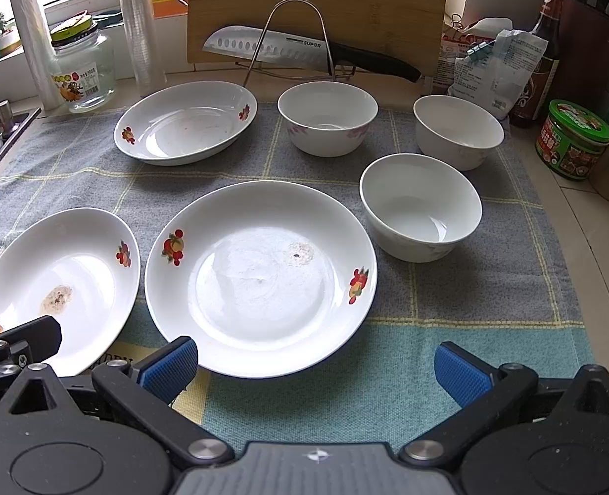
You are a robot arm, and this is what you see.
**Question:** Is the flowered bowl seen at (328, 116) nearer to the point the photo was taken from than the grey towel seen at (503, 274)? Answer yes or no.
**Answer:** No.

**Question:** What distance is the spot at (82, 331) from the camera at (m)? Answer in a sentence.
**Answer:** I'd say 0.262m.

**Question:** I want to know how far the grey towel seen at (503, 274) is from the flowered bowl seen at (328, 116). Answer in m. Tell me briefly.
**Answer:** roughly 0.271m

**Question:** How far does the camera sit from the spot at (103, 403) (m)? Tell me briefly.
**Answer:** 0.077m from the camera.

